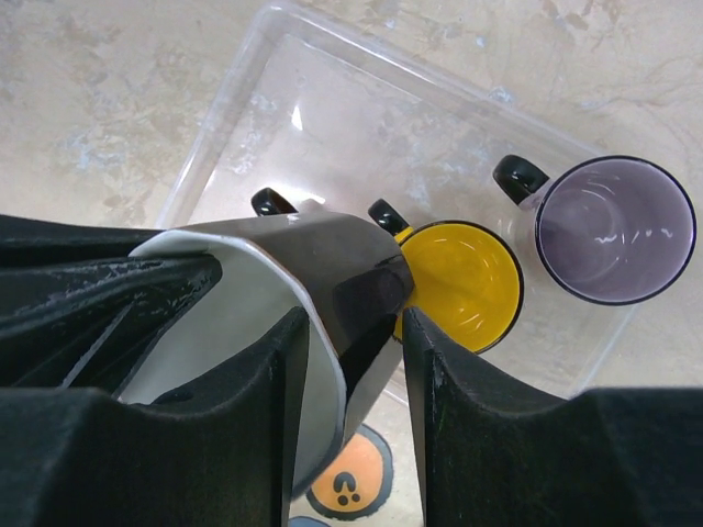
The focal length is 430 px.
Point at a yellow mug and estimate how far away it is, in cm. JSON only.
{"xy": [467, 273], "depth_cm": 29.8}
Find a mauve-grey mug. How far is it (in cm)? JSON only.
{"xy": [616, 220], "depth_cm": 32.2}
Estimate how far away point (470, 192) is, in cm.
35.2
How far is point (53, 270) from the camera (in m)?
0.099
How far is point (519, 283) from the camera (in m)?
0.266
